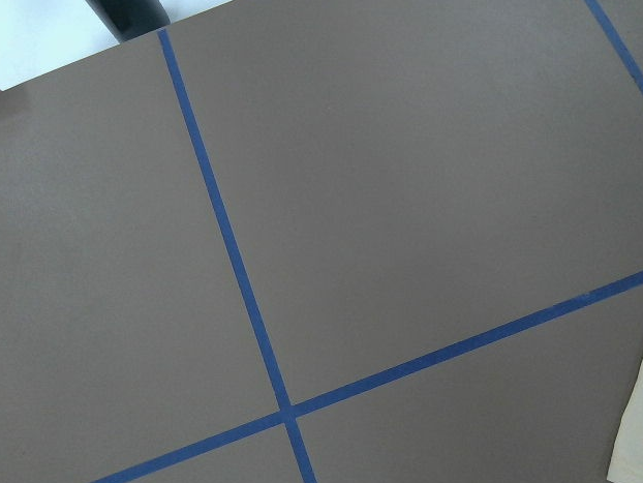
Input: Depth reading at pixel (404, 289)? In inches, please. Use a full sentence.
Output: The distance between the lens and pixel (404, 289) is 16.3 inches.
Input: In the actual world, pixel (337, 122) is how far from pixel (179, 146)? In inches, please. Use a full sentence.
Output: The distance of pixel (337, 122) from pixel (179, 146) is about 6.1 inches.
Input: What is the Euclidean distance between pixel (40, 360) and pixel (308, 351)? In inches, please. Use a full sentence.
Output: Measured in 3D, the distance from pixel (40, 360) to pixel (308, 351) is 9.5 inches.
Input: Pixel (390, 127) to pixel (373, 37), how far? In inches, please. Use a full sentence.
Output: In the real scene, pixel (390, 127) and pixel (373, 37) are separated by 3.8 inches, point to point.
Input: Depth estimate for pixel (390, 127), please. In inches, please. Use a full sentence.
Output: The estimated depth of pixel (390, 127) from the camera is 17.6 inches.
